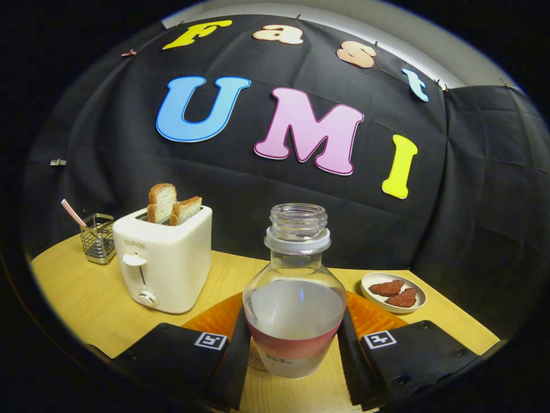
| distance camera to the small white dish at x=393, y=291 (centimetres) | 36.3 |
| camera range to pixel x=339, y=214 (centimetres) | 63.2 |
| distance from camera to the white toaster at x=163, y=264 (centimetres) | 20.3 |
